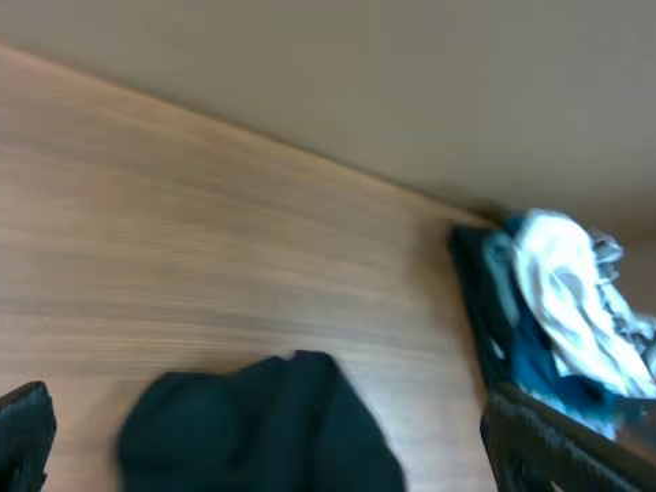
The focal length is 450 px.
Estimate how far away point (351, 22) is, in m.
0.374
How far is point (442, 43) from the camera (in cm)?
39.4
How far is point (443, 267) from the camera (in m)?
0.611
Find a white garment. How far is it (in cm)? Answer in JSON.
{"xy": [554, 257], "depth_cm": 52.0}
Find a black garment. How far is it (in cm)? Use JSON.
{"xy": [268, 428], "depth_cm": 31.8}
